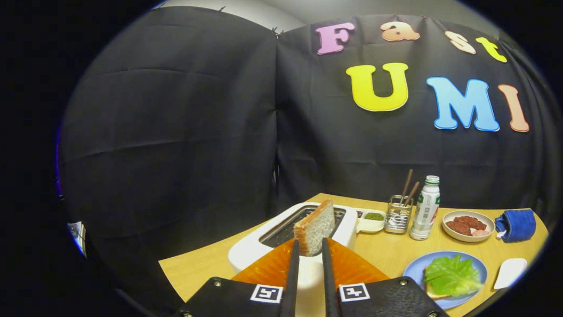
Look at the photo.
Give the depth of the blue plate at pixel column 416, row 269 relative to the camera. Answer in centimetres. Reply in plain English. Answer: The estimated depth of the blue plate at pixel column 416, row 269 from the camera is 19.3 cm.
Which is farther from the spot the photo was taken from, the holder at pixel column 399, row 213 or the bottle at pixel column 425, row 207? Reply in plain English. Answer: When the holder at pixel column 399, row 213 and the bottle at pixel column 425, row 207 are compared by camera distance, the farther is the holder.
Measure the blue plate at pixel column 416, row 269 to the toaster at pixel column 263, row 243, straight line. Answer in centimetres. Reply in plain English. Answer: Measured point to point, the blue plate at pixel column 416, row 269 and the toaster at pixel column 263, row 243 are 31.3 cm apart.
